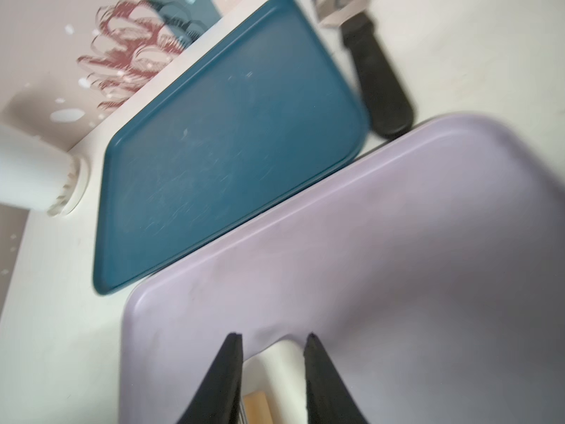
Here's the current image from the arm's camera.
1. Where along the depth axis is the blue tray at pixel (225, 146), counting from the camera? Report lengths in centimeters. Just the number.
28.0
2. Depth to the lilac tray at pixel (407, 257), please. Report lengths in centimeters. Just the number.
16.9
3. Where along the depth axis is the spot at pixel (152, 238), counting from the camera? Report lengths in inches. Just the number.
11.5
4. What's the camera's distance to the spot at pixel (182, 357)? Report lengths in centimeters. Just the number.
22.4
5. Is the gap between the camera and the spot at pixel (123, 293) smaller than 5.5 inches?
no
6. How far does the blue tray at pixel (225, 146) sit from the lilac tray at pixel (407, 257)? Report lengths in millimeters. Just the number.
216
